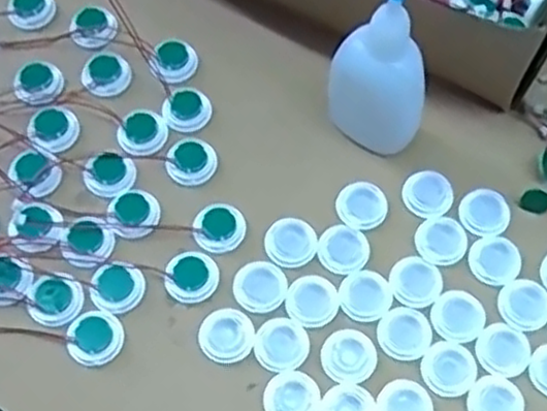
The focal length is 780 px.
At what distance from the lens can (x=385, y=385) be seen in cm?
31.8

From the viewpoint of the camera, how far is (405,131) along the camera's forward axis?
13.63 inches

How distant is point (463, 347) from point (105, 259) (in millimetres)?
158

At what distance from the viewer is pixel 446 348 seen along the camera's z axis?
0.325 m

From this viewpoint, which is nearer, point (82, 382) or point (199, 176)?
point (82, 382)

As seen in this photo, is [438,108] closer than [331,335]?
No

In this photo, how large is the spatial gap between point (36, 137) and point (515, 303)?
22.6 cm

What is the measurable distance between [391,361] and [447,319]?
0.031 metres

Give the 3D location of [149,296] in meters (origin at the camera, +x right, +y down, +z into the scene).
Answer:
(-0.053, 0.039, 0.334)

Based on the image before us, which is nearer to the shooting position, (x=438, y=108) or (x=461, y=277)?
(x=461, y=277)

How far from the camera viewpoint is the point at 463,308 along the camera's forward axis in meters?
0.333

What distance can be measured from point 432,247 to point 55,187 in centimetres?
17.1

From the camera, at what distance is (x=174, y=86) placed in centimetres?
37.4

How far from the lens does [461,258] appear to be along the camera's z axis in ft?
1.121

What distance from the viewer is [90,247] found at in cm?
34.1

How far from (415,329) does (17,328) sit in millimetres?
167

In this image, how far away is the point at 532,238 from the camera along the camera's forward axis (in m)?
0.346

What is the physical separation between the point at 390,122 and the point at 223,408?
0.141m

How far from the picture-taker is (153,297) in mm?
334

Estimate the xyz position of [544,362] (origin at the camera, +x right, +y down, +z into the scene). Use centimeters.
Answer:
(11.4, 6.6, 32.1)

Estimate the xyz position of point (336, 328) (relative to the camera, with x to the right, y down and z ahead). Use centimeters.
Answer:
(2.7, 5.2, 32.9)
